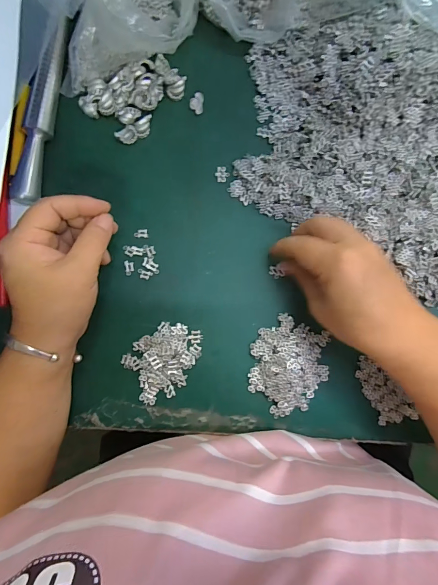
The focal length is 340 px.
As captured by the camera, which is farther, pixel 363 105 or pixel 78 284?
pixel 363 105

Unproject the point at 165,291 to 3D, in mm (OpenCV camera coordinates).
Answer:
(-47, -1, 300)

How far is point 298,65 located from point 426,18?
4.18 inches

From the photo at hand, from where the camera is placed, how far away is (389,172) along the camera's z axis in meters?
0.300

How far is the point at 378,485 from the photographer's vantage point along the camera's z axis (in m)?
0.210

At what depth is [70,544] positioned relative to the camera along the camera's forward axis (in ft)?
0.503

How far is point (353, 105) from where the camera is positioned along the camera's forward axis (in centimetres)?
29.8

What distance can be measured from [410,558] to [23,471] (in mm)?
246

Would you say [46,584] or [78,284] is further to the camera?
[78,284]

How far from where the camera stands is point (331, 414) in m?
0.305

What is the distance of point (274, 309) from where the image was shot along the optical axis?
0.307 m

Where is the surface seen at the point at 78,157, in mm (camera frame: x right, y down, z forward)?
(-123, -119, 297)

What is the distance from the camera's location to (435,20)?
282 mm

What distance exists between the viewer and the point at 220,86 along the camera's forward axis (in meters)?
0.315

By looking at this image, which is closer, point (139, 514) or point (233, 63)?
point (139, 514)

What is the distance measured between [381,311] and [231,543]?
0.533 feet

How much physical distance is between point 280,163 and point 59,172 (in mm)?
194

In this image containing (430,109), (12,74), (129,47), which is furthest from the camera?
(430,109)

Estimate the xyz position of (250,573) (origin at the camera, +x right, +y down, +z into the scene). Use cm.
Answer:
(1.6, 14.0, 16.9)

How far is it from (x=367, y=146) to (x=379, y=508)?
0.891ft

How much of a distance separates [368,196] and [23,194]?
0.967 feet

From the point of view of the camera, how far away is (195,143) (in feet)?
1.012

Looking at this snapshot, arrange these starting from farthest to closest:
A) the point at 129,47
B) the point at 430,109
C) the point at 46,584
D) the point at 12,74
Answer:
the point at 430,109
the point at 129,47
the point at 12,74
the point at 46,584
